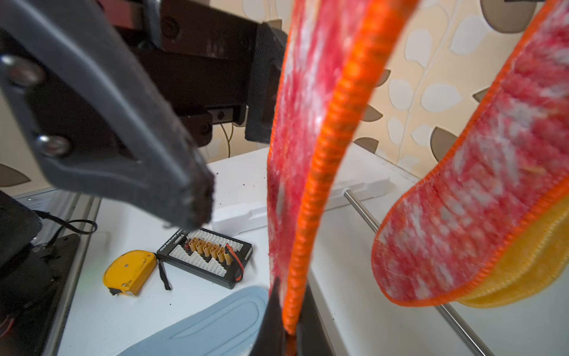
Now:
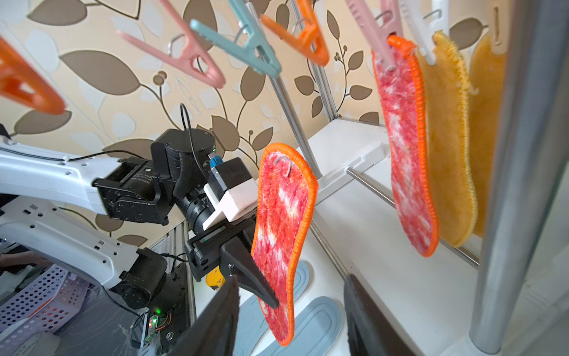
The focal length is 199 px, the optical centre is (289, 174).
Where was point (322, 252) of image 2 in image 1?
hidden
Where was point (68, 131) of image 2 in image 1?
out of view
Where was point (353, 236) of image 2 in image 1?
[338, 272]
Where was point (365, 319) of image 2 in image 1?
on the gripper
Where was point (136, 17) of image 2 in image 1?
out of view
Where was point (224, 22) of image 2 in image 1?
out of view
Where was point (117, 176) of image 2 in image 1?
moved
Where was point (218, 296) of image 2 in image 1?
on the gripper
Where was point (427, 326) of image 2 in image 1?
out of view
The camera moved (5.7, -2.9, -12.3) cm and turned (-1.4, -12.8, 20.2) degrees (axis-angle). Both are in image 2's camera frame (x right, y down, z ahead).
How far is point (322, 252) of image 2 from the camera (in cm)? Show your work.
In image 1: hidden, so can't triangulate
Estimated depth ~ 42.0 cm
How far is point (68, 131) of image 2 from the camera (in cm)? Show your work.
In image 1: out of view, so can't triangulate
Estimated depth ~ 54.3 cm
